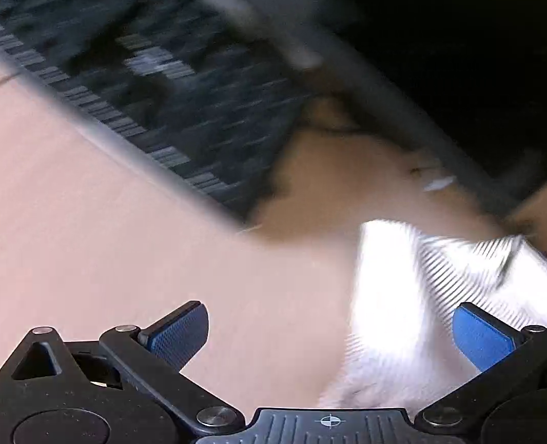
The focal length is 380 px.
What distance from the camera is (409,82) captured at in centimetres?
23.1

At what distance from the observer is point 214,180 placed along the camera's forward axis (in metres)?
0.214

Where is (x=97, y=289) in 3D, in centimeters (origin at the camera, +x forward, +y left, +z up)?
(16.7, 8.6, -3.3)

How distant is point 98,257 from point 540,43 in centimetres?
30.2

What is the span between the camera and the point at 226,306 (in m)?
0.209

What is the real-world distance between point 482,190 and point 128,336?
10.84 inches

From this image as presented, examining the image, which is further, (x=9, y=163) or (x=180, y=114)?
(x=180, y=114)

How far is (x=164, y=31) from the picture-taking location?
8.68 inches

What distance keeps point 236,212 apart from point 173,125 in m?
0.063

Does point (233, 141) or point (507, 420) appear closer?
point (507, 420)

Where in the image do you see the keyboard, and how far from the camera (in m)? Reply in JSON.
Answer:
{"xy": [122, 68], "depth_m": 0.202}

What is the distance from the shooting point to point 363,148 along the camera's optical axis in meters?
0.396

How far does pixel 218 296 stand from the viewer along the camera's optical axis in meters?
0.209

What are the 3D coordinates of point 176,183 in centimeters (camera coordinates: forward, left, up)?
(21.7, 5.8, 2.2)

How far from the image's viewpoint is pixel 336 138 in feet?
1.228

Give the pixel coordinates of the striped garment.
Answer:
[430, 299]

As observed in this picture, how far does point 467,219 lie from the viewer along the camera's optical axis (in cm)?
45.9

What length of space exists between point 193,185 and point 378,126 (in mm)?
278

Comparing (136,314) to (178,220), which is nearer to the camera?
(136,314)
